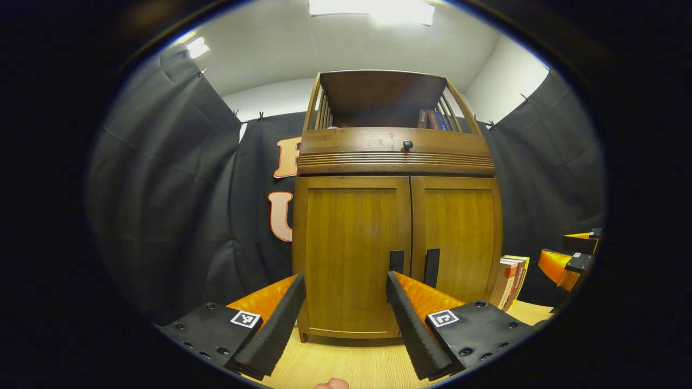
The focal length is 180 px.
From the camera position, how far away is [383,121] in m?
0.89

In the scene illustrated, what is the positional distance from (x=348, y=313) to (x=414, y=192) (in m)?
0.39

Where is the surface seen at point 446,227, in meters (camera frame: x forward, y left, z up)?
(0.358, -0.245, -0.081)

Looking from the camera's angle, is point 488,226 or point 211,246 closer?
point 488,226

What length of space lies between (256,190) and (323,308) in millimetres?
897

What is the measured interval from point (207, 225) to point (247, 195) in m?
0.35

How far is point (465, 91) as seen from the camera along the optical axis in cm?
129.6

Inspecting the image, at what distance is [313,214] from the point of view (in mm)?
416

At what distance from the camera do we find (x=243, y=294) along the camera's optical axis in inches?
30.36

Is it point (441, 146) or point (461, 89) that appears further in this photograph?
point (461, 89)

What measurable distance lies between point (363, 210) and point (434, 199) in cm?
18.0

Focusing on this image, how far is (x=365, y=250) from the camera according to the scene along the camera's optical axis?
1.267 ft

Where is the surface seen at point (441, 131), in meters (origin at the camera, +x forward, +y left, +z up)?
(0.418, -0.287, 0.221)

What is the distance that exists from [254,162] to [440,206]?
43.23 inches

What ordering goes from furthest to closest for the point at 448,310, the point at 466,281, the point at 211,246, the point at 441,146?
the point at 211,246, the point at 441,146, the point at 466,281, the point at 448,310

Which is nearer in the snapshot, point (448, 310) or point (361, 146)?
point (448, 310)

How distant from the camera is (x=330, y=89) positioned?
707mm

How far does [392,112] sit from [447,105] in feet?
1.07

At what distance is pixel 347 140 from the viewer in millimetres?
458

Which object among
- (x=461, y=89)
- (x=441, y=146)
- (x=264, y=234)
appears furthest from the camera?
(x=461, y=89)

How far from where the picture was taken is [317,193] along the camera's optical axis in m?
0.43

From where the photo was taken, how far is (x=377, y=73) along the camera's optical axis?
0.57 metres

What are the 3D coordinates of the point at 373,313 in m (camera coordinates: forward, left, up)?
(0.345, -0.074, -0.335)
